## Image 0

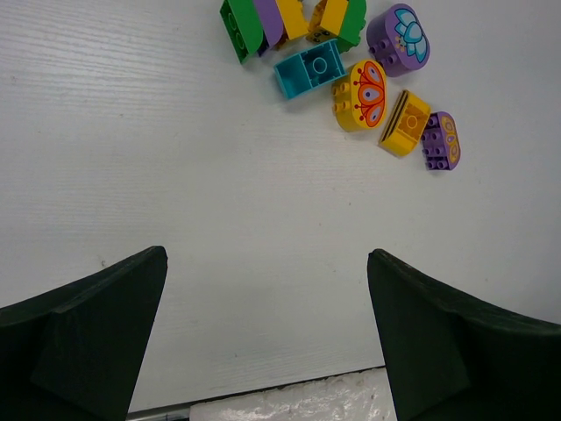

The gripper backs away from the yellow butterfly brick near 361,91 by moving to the left.
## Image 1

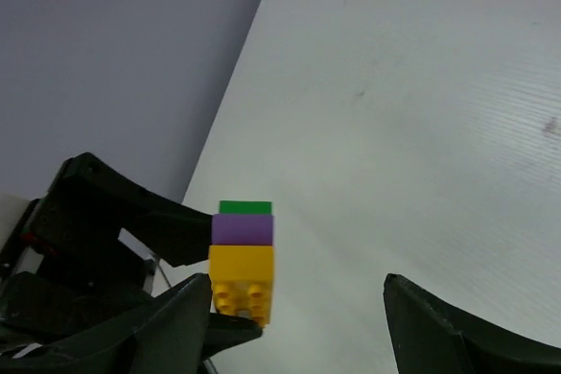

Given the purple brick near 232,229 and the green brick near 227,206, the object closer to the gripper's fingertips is the purple brick.
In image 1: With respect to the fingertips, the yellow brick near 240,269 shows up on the left side of the frame.
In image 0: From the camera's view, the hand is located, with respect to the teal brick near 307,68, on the left.
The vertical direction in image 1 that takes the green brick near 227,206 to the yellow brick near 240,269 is down.
